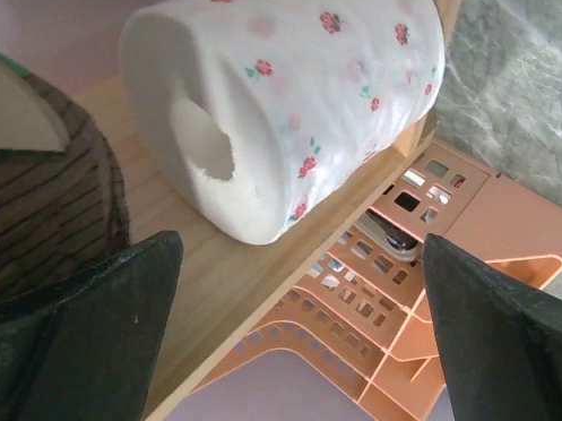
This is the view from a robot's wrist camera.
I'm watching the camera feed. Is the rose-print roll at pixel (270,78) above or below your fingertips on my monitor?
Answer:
above
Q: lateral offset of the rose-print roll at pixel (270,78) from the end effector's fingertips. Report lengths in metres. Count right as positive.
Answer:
-0.018
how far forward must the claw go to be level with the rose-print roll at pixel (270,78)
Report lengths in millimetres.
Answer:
41
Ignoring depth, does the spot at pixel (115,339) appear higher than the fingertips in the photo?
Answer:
no
